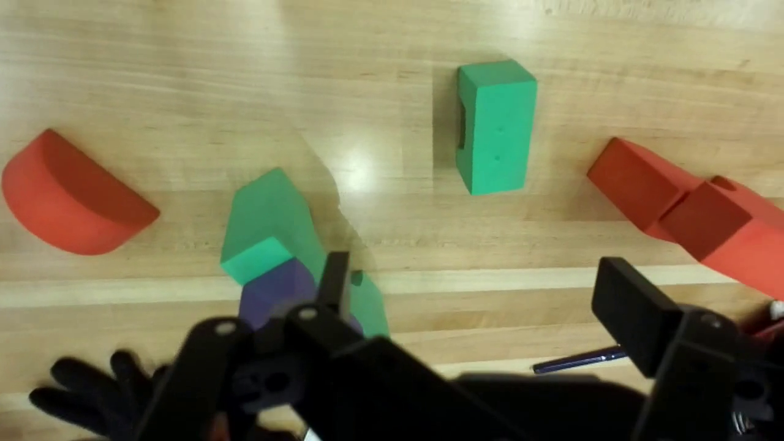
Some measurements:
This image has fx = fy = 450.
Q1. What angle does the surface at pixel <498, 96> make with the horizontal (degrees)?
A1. 4 degrees

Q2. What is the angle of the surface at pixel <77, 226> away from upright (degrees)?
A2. 76 degrees

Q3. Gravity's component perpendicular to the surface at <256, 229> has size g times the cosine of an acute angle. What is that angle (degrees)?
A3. 89 degrees

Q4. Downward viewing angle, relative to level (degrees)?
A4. 52 degrees

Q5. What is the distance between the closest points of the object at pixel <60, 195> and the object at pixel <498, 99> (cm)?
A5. 20.4 centimetres

